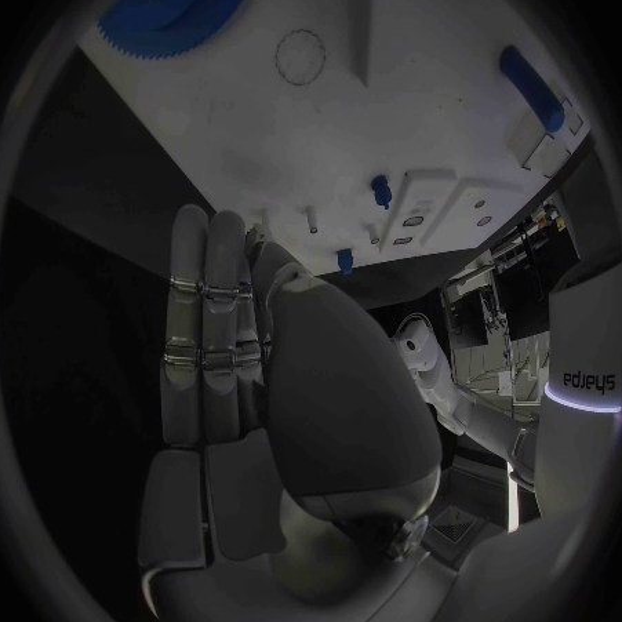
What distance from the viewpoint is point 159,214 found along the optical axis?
115mm

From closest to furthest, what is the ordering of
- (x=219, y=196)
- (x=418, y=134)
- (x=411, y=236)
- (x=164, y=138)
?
1. (x=164, y=138)
2. (x=418, y=134)
3. (x=219, y=196)
4. (x=411, y=236)

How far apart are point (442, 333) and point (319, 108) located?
1625 millimetres

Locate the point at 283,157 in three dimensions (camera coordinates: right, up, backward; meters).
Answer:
(-0.017, 0.081, -0.105)

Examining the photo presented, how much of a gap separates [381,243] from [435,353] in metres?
0.235

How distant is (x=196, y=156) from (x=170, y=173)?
0.077 ft

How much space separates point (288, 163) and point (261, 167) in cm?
1.9

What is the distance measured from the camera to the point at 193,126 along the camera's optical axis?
69 millimetres

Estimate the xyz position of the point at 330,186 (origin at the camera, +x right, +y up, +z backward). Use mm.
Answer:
(16, 80, -137)

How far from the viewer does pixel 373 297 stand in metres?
0.513

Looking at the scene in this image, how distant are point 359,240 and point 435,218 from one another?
98 millimetres

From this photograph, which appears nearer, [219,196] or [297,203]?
[219,196]

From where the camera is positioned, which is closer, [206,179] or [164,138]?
[164,138]

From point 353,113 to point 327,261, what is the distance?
0.181 meters

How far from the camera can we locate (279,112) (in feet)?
0.255

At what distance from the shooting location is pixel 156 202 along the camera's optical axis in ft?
0.338

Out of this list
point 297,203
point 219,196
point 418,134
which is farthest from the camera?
point 297,203

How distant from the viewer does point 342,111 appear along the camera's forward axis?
3.21 inches

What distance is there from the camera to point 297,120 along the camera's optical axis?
3.31 inches

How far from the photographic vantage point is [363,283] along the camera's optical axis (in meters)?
0.388

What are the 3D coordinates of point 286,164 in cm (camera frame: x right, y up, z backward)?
(-1.6, 8.0, -11.1)

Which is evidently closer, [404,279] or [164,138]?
[164,138]

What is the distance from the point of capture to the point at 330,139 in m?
0.099
